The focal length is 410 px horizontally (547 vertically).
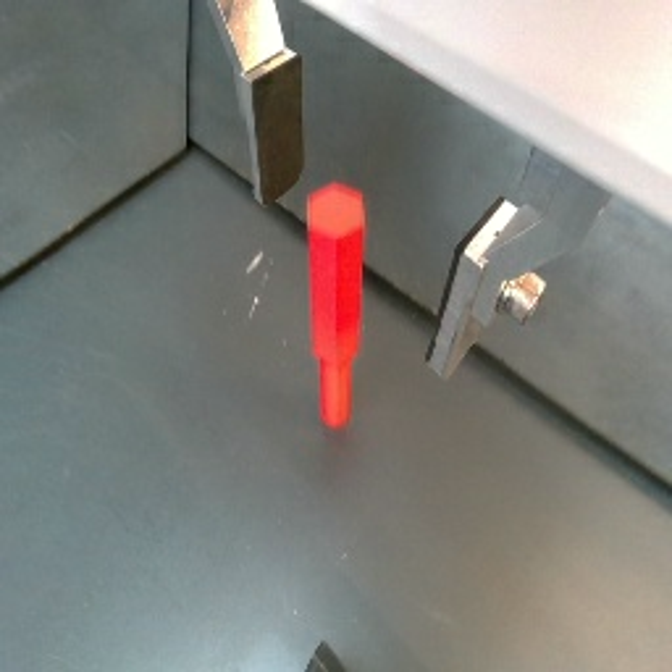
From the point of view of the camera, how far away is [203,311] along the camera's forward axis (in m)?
0.26

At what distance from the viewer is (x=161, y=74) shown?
33.0 cm

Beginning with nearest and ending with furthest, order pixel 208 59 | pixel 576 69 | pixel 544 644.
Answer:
1. pixel 576 69
2. pixel 544 644
3. pixel 208 59

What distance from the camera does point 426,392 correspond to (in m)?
0.23

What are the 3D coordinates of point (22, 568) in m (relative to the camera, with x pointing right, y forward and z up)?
(-0.138, 0.184, -0.078)

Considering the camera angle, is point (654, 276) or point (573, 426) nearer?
point (654, 276)

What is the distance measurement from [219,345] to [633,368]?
0.716 ft

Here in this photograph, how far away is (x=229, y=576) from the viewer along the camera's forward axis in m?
0.18

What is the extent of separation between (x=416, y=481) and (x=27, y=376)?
223 mm

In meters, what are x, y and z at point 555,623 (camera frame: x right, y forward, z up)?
(0.095, 0.169, -0.089)

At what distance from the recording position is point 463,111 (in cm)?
23.6

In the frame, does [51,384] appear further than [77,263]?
No

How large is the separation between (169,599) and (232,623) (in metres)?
0.03

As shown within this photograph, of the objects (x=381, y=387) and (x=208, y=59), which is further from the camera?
(x=208, y=59)

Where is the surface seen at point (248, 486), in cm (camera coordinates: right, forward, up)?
(-3.9, 20.2, -5.5)

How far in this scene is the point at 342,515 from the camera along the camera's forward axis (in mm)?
194

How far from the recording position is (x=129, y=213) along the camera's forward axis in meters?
0.31

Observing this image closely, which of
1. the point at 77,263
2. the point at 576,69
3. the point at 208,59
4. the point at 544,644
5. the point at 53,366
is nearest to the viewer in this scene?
the point at 576,69

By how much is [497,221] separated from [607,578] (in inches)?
5.71

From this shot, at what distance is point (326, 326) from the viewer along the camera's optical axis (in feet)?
0.54

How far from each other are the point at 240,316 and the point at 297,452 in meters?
0.08

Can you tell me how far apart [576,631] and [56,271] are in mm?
334

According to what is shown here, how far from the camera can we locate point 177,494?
20.0 centimetres
